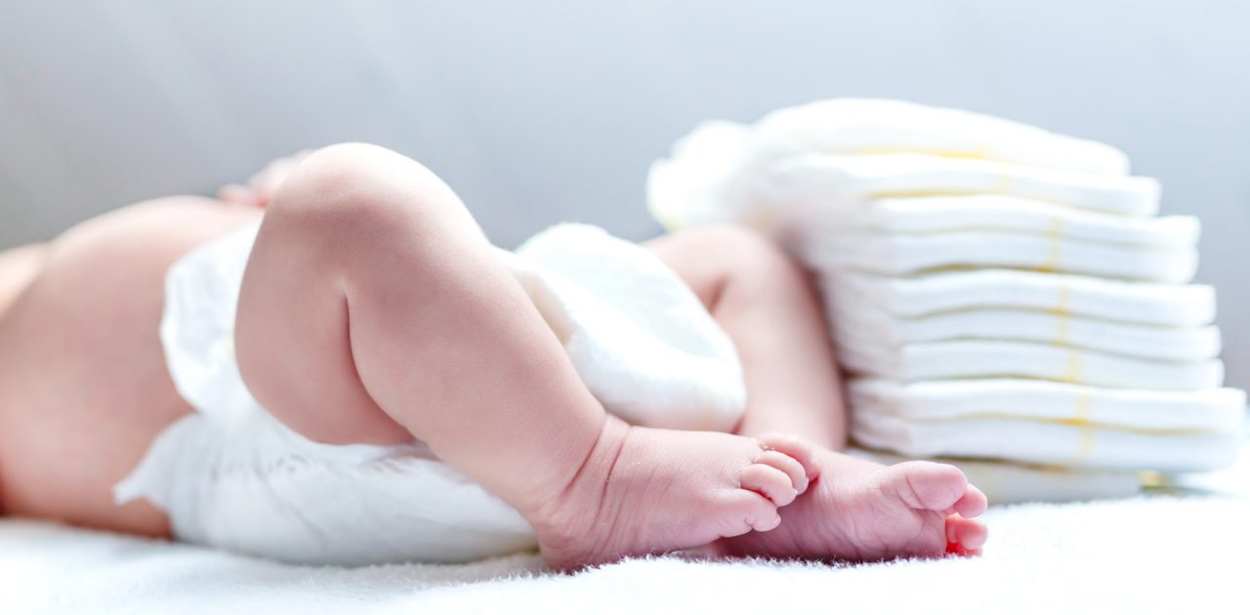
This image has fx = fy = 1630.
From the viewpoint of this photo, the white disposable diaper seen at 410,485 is 16.7 inches away.
